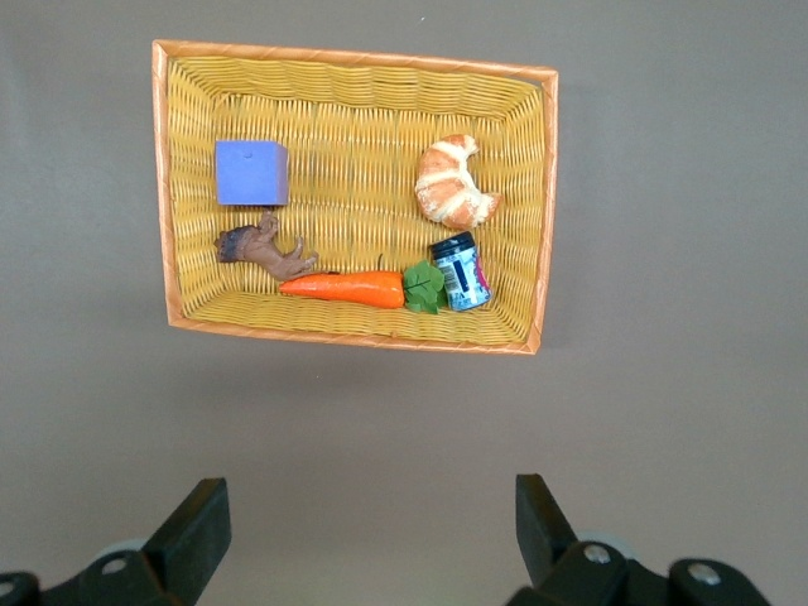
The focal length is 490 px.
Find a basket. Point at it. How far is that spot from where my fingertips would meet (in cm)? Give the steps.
Where the fingertips would meet: at (374, 482), depth: about 16.4 cm
Basket: at (357, 116), depth: about 53.4 cm
Ahead = object depth - fingertip depth = 53.4 - 16.4 = 37.0 cm
Right of the fingertips: about -4.3 cm
Down from the fingertips: about -26.6 cm
Straight-line distance = sqrt(ahead^2 + right^2 + down^2) = sqrt(37.0^2 + (-4.3)^2 + (-26.6)^2) = 45.8 cm
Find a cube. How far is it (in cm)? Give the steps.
Pixel: (250, 167)
Opposite edges: (216, 172), (285, 172)
Span in pixels = 285 - 216 = 69 px
True span: about 6.8 cm
Depth = focal length * true span / span in pixels = 490 * 6.8 / 69 = 48.3 cm
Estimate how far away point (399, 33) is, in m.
0.522
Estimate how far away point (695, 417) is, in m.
0.589
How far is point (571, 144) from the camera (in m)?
0.539
